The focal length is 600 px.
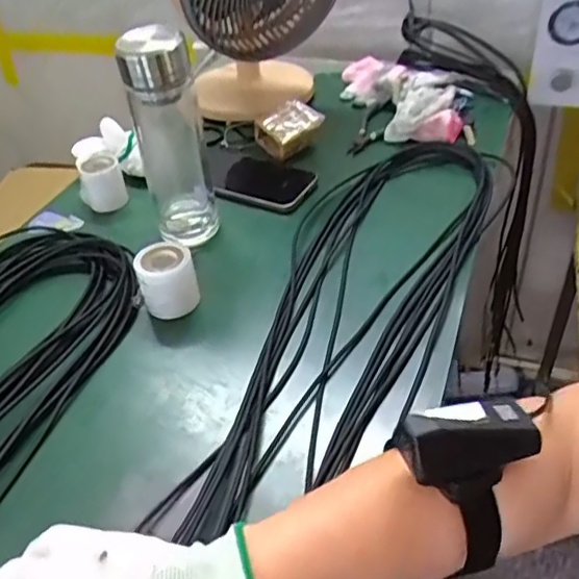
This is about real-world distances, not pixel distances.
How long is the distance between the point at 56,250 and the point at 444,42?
0.622 metres

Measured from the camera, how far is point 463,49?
893 mm

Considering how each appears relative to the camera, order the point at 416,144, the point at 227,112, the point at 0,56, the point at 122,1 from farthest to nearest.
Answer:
the point at 0,56 → the point at 122,1 → the point at 227,112 → the point at 416,144

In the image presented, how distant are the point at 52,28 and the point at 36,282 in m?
0.999

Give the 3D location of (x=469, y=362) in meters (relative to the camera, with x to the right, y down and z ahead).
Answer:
(0.408, 0.167, 1.368)

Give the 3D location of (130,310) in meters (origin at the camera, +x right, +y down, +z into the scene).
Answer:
(-0.143, 0.019, 0.544)

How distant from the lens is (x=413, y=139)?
2.498ft

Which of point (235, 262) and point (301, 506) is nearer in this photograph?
point (301, 506)

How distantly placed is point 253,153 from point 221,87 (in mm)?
218

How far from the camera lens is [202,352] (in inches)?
20.69

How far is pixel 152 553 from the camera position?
32.0 cm

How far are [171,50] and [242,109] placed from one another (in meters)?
0.414

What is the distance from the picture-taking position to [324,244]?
62.3 centimetres

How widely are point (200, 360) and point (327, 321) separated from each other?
0.383 ft

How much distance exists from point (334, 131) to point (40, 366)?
1.469 ft

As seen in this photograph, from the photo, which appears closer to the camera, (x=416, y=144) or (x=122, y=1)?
(x=416, y=144)

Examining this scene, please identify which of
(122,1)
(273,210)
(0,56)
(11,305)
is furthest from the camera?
(0,56)

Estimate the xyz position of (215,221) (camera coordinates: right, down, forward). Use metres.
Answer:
(-0.081, -0.075, 0.660)

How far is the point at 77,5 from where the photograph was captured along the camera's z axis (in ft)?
4.234

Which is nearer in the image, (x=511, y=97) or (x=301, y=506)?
(x=301, y=506)

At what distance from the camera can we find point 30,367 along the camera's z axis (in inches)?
20.00

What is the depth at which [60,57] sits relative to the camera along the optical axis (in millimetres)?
1410

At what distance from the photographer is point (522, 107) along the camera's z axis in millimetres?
796
